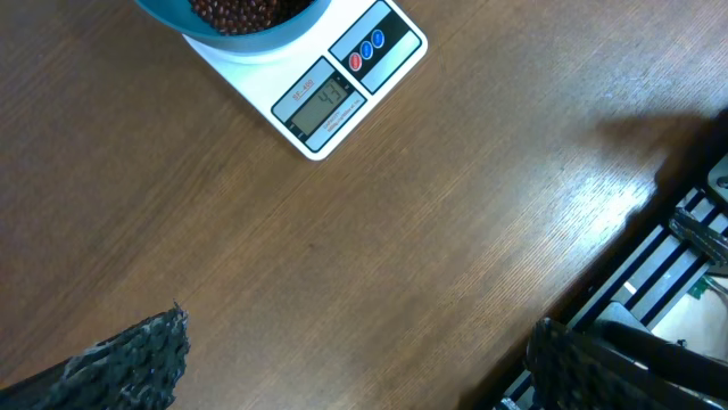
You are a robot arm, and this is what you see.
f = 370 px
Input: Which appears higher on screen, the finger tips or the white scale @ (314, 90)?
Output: the white scale @ (314, 90)
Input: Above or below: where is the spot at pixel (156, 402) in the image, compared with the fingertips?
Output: below
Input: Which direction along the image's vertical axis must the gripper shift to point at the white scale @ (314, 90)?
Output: up
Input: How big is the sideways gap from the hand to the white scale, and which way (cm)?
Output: left 4.4
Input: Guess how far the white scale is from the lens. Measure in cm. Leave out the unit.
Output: 32.5
